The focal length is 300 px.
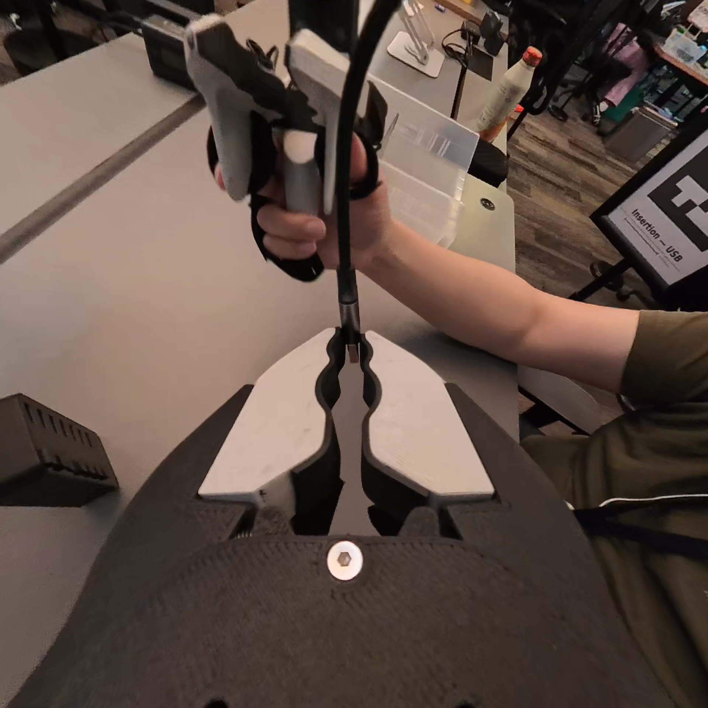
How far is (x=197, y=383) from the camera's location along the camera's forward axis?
11.19 inches

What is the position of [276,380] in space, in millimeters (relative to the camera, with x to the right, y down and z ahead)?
(-25, 9, 97)

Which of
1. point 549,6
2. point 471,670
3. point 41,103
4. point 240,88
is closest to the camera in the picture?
point 471,670

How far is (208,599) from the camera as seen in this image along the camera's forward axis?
46 millimetres

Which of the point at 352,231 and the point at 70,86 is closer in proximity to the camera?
the point at 352,231

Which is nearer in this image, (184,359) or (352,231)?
(352,231)

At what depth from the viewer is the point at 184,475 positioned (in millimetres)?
68

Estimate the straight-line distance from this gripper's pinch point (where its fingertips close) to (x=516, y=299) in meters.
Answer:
0.276

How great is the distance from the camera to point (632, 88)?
10.136ft

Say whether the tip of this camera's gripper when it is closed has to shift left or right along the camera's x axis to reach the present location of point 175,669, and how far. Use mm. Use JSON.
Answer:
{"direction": "left", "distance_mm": 23}

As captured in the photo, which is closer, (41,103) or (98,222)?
(98,222)

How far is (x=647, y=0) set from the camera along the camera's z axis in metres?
2.428

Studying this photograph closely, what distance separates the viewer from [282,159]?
18.8 cm

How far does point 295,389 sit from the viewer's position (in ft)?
0.303

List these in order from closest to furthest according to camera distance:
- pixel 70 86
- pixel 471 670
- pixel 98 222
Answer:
pixel 471 670, pixel 98 222, pixel 70 86

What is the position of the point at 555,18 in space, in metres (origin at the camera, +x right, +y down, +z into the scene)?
(0.936, -1.554, 1.377)

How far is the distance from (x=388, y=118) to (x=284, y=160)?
0.425 meters

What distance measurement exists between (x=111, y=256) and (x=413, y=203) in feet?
1.182

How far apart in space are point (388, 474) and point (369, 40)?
105 mm

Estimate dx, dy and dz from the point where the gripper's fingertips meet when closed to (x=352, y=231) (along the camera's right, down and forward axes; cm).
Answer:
(-0.1, -9.1, 10.1)

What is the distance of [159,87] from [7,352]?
1.511 feet

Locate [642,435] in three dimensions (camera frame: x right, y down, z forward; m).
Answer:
(0.322, 0.091, 0.332)

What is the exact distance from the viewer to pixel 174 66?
0.454 m

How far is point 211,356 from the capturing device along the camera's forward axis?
300 mm

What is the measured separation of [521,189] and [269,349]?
8.540ft

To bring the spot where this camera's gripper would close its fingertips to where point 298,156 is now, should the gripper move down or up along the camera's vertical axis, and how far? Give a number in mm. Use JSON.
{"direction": "up", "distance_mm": 113}

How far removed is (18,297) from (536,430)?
29.53 inches
